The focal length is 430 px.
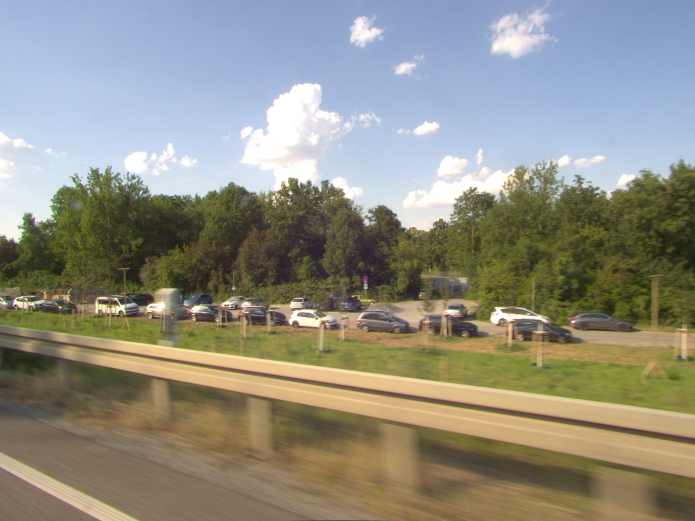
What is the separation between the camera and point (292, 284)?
200ft

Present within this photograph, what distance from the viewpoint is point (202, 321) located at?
40.9 m

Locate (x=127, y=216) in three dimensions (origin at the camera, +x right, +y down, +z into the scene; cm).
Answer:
(-3635, -690, 6985)

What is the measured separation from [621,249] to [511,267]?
9.42 m

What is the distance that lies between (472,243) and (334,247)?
19.6m

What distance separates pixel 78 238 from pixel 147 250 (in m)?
10.2

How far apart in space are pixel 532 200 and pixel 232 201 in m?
46.4

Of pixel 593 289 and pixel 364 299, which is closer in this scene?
pixel 593 289

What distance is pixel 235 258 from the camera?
222 feet

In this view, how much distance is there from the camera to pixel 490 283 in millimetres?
41831

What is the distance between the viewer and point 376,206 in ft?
228

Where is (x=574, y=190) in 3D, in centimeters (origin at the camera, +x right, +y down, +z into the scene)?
(2507, -744, 4764)

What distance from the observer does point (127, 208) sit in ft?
229

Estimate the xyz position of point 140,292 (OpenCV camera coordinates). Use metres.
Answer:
(-31.82, 4.78, 64.92)

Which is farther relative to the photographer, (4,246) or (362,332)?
(4,246)

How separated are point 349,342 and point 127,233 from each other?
5568 cm

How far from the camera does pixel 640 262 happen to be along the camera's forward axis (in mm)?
38661

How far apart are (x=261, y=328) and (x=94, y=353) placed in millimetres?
32967

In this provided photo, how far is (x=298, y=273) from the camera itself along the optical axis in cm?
6243

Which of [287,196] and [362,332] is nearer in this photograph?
[362,332]

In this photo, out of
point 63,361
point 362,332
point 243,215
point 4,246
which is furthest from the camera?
point 4,246

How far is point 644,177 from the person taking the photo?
40.3m

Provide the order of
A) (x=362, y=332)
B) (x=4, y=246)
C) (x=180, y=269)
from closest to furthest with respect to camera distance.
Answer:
(x=362, y=332), (x=180, y=269), (x=4, y=246)
